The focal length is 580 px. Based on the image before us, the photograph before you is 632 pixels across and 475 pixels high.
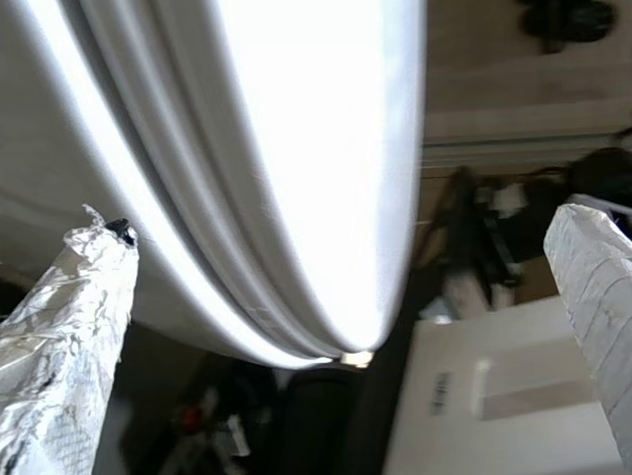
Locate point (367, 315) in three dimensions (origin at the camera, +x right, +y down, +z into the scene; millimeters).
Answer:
(24, 37, 276)

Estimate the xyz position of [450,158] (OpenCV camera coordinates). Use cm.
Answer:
(31.1, -18.2, 138.0)

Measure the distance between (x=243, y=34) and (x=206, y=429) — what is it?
44.9 cm

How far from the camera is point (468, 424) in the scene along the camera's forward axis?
36.4 cm

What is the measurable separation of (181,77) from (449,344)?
1.137 ft

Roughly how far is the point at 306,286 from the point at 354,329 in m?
0.06

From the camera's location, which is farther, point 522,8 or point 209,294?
point 522,8

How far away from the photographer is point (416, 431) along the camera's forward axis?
37.8cm

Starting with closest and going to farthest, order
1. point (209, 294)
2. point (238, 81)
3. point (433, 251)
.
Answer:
point (238, 81) → point (209, 294) → point (433, 251)

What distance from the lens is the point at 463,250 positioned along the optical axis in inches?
23.88

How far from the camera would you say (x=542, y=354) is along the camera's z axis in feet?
1.29

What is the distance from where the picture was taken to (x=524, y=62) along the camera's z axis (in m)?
1.73

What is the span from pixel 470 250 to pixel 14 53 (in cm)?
54.1

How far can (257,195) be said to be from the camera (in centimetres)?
16.8

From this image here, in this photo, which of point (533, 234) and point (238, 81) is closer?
point (238, 81)

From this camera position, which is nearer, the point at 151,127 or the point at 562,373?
the point at 151,127

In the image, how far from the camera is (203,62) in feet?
0.46

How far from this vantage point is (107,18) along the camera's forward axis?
0.14 m

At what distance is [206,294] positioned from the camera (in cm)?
19.8

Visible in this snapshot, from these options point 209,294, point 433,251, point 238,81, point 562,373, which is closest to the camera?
point 238,81

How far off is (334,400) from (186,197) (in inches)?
13.62

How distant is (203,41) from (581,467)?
0.933 ft

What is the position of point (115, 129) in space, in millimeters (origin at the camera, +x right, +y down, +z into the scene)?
(-53, -28, 152)
